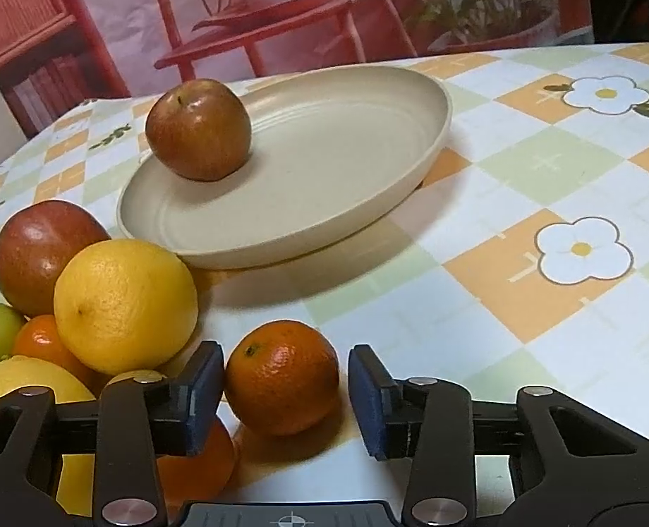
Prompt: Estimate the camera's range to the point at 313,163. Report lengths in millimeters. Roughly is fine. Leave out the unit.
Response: 300

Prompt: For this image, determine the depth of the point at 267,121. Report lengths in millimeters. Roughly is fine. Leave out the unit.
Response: 353

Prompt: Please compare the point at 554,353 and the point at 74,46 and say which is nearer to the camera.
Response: point at 554,353

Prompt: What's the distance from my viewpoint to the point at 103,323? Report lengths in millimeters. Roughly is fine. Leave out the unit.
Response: 174

